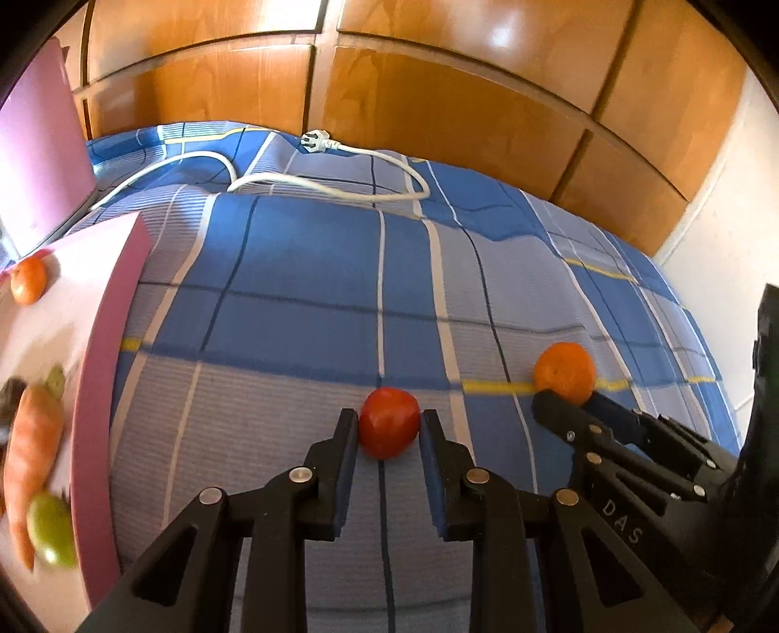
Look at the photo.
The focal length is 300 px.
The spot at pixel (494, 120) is 96 mm above the table.
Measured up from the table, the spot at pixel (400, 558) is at 0 mm.
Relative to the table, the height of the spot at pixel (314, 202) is 17 mm.
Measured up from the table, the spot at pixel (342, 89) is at 86 mm.
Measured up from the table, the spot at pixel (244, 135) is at 27 mm.
